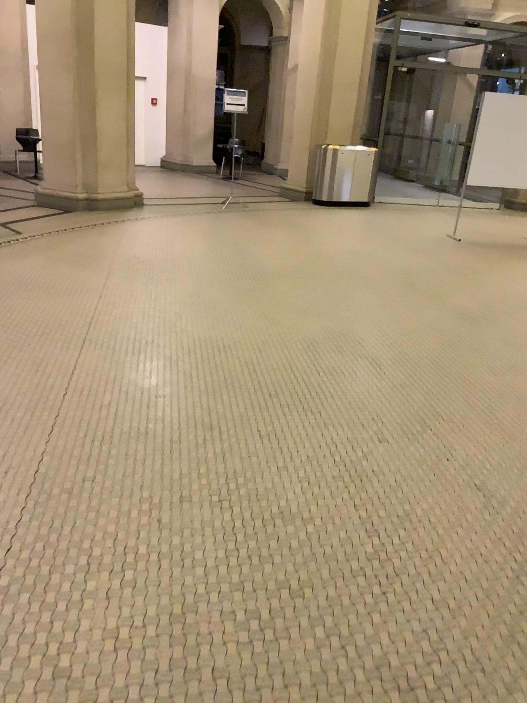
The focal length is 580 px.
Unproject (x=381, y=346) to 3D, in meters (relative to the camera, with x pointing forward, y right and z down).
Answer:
(4.12, 0.84, 0.02)

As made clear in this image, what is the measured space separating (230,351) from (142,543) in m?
1.88

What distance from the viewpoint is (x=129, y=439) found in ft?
8.93

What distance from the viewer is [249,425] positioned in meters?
2.95

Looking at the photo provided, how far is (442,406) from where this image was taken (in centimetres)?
332

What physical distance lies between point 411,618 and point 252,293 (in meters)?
3.41

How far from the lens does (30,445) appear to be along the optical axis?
262cm

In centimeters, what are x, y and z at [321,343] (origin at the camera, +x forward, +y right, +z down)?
(408, 41, 0)

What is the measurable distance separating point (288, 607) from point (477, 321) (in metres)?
3.52

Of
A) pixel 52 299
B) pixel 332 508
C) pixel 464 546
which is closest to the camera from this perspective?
pixel 464 546

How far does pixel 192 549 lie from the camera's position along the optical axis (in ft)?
6.82

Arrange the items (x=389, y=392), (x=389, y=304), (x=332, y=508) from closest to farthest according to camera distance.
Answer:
(x=332, y=508) → (x=389, y=392) → (x=389, y=304)

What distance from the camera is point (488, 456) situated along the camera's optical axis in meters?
2.84

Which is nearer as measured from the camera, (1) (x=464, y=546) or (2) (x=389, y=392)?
(1) (x=464, y=546)

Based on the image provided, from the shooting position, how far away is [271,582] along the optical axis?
196 centimetres

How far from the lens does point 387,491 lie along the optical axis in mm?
2504

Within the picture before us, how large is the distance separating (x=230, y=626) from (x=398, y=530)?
2.63ft

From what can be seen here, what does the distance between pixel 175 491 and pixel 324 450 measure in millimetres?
765

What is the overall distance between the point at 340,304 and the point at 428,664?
11.2 feet

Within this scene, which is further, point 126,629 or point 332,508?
point 332,508

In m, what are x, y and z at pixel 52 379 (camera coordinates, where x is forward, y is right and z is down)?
(3.24, -1.17, 0.20)

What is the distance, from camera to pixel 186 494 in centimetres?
238

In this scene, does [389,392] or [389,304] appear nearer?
[389,392]
